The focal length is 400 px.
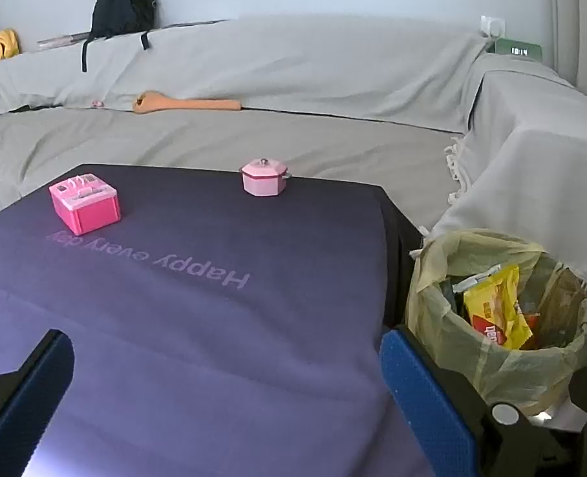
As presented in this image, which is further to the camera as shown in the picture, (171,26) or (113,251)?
(171,26)

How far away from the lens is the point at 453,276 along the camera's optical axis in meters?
0.478

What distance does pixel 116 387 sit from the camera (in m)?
0.271

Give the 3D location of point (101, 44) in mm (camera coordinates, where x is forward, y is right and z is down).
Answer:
(1275, -720, -762)

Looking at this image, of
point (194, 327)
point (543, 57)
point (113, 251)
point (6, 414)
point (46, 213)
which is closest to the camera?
point (6, 414)

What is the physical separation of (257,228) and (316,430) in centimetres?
29.3

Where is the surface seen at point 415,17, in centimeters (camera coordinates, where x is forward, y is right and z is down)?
(113.3, 43.4, -71.7)

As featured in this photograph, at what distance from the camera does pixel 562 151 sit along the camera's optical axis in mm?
437

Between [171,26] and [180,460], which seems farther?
[171,26]

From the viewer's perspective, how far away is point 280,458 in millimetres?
232

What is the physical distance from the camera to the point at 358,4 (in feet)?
3.830

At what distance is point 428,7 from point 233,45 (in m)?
0.667

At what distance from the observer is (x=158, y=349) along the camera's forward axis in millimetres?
310

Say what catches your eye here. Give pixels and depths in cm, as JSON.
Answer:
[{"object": "purple tablecloth", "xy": [165, 320], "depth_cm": 34.2}, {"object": "grey-covered sofa", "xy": [229, 126], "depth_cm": 98.6}, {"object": "pale yellow bag", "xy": [456, 281], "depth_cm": 48.0}, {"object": "yellow wrapper", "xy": [498, 307], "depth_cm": 39.9}]

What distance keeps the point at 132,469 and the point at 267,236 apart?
31.6cm

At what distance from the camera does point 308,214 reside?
1.756 ft

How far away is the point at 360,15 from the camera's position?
1.184 metres

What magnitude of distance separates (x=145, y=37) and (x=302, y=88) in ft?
2.025
